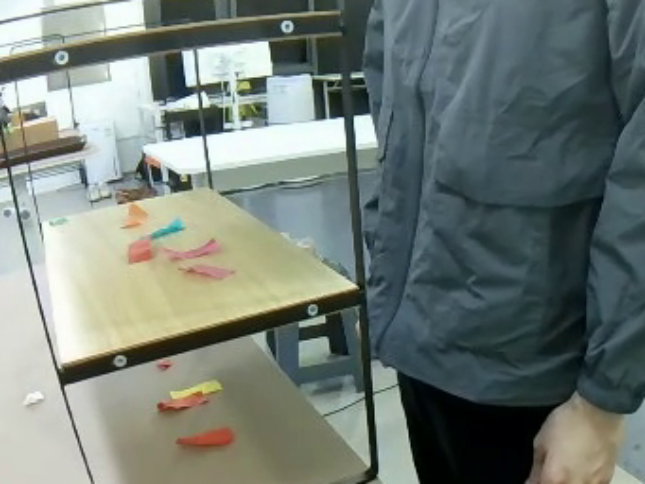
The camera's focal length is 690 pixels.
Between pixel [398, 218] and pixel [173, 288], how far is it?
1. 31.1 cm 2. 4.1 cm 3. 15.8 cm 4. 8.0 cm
1
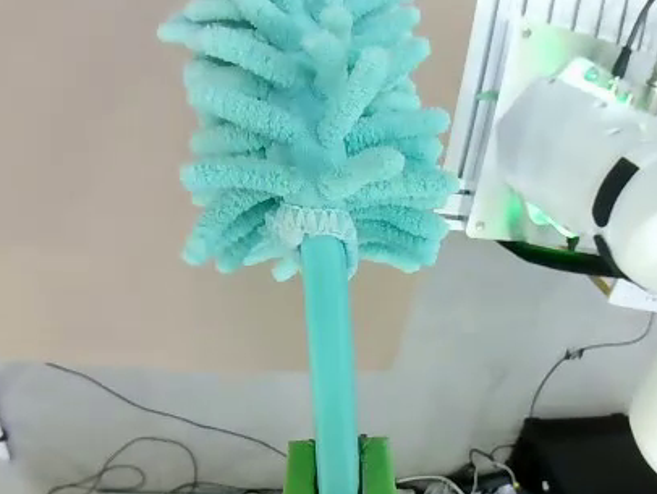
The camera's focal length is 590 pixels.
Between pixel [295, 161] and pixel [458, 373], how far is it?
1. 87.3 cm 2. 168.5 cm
2
